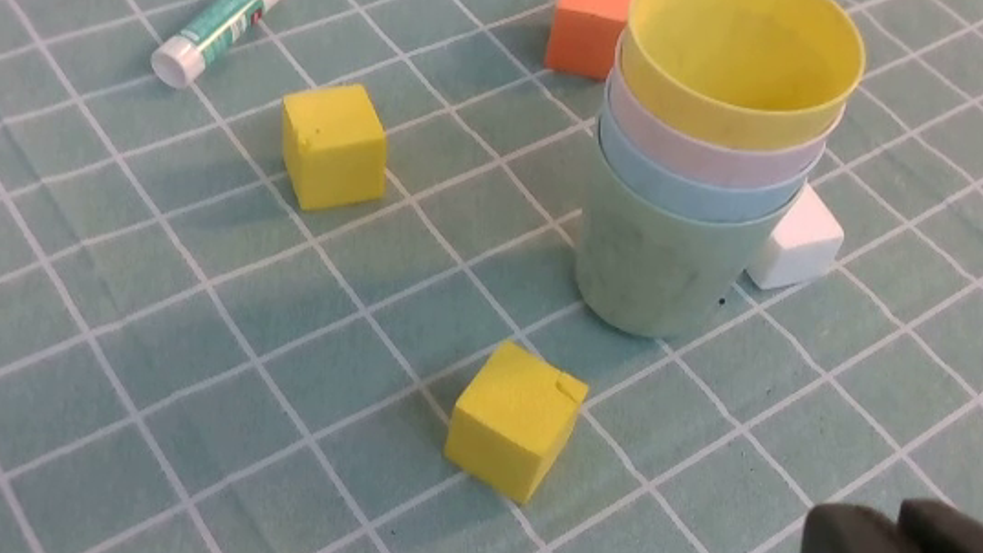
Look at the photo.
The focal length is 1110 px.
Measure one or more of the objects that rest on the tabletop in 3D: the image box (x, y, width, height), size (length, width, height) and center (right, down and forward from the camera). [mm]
- yellow cube: [445, 341, 143, 163]; [37, 37, 36]; [8, 55, 391] mm
- yellow cube: [282, 84, 104, 127]; [38, 36, 37]; [-67, -50, 460] mm

